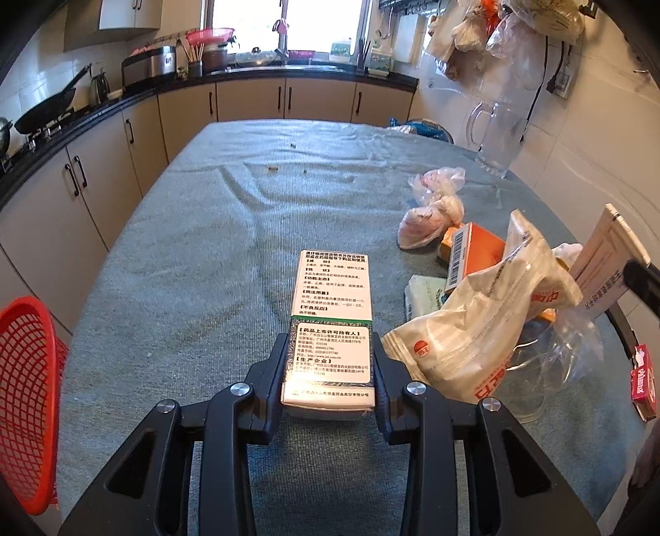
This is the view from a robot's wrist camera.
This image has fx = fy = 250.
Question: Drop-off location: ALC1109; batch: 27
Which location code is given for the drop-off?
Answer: The drop-off location code is ALC1109.

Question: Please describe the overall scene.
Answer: This is a kitchen with pale cabinets, a dark countertop and a window at the back. A table covered with a blue-grey cloth fills the middle, with bags, boxes and a clear glass mug along its right side. A black gripper in the foreground is at a box printed with Chinese text.

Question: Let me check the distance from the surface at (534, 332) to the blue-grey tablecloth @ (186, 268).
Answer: Around 29.4 cm

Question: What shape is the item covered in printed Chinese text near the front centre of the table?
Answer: A long rectangular box

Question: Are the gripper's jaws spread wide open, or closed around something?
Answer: Closed around something

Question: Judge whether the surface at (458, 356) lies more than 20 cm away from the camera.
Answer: No

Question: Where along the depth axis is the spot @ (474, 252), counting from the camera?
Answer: Around 14.2 cm

